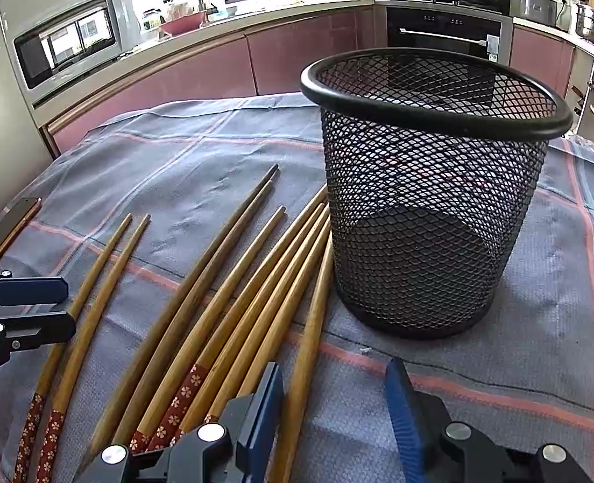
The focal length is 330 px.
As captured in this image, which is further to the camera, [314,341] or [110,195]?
[110,195]

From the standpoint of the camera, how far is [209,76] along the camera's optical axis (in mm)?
889

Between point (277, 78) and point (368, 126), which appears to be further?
point (277, 78)

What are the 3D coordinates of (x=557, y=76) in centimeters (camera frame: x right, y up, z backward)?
(156.2, 113.7, -140.5)

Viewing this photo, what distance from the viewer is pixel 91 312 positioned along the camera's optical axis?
0.16 m

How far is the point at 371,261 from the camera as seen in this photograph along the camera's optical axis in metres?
0.11

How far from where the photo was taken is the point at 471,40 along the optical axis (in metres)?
1.60

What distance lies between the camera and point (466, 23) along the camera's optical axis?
155.1 centimetres

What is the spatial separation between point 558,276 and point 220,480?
6.75 inches

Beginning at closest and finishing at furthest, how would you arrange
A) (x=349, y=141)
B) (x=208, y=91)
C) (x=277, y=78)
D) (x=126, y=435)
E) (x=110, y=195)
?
(x=349, y=141), (x=126, y=435), (x=110, y=195), (x=208, y=91), (x=277, y=78)

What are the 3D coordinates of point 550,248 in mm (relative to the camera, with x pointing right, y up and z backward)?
(138, 1, -143)

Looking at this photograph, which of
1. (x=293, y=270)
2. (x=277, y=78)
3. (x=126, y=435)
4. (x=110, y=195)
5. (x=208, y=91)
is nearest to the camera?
(x=126, y=435)

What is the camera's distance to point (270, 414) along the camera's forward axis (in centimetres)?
9.1

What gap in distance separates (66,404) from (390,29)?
7.885 feet

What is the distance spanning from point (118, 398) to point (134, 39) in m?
1.03

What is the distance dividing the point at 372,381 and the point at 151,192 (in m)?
0.22

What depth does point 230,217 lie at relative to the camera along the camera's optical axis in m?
0.20

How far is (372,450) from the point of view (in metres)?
0.09

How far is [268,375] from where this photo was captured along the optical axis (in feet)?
0.34

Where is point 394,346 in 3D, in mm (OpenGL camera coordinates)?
(39, -42, -124)

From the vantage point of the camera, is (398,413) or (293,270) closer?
(398,413)

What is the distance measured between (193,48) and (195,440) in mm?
993

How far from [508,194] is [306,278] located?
99mm
